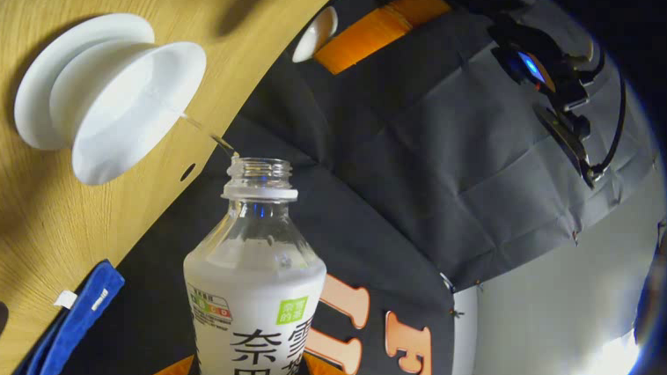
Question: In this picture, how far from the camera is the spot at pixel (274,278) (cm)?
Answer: About 8.1 centimeters.

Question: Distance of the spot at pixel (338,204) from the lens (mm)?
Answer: About 879 millimeters.

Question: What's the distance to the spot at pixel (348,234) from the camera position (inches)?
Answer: About 33.5 inches.

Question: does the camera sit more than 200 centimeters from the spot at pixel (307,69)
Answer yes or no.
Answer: No.

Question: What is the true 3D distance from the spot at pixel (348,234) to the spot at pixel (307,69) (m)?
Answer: About 0.648 meters.

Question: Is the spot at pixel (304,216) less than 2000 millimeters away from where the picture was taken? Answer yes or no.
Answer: Yes.

